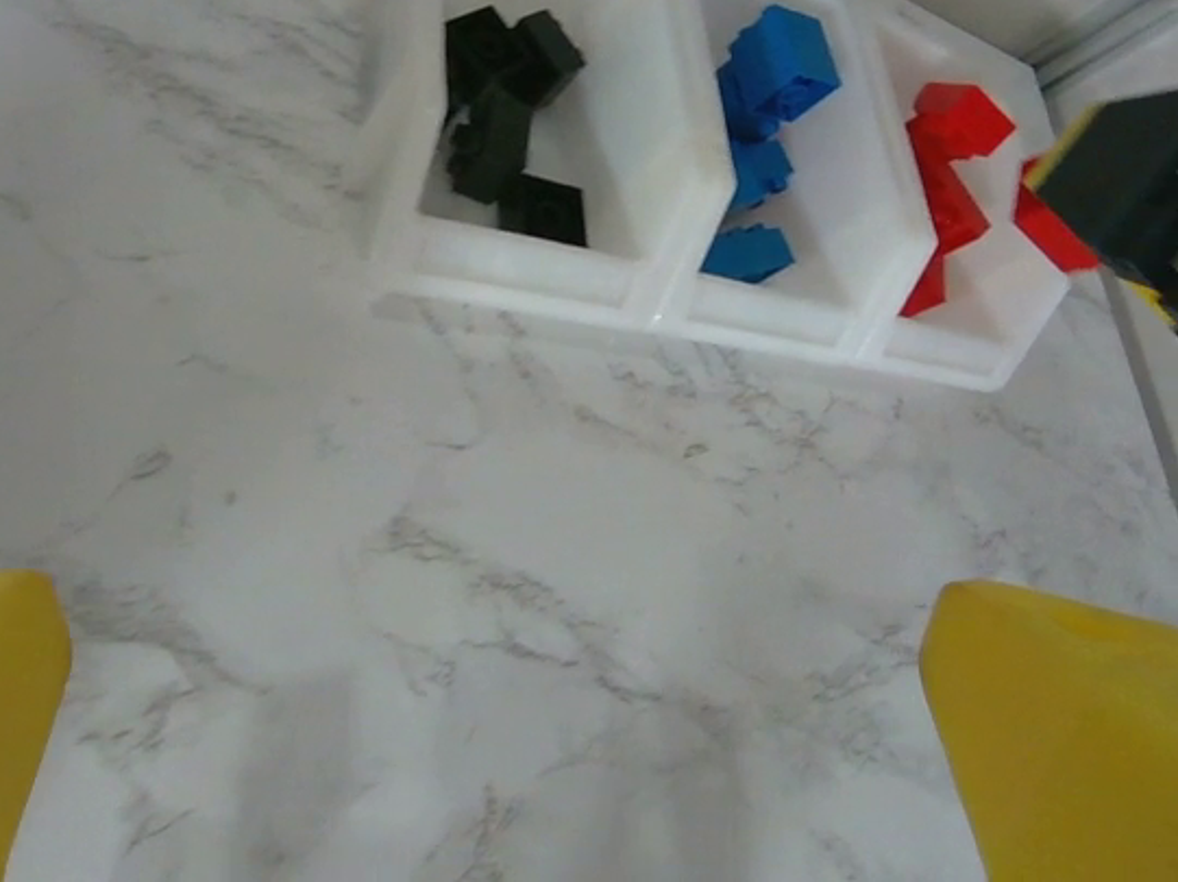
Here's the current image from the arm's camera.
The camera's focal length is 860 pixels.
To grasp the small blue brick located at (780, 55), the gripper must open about 4.3 cm.
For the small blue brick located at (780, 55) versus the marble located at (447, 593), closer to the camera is the marble.
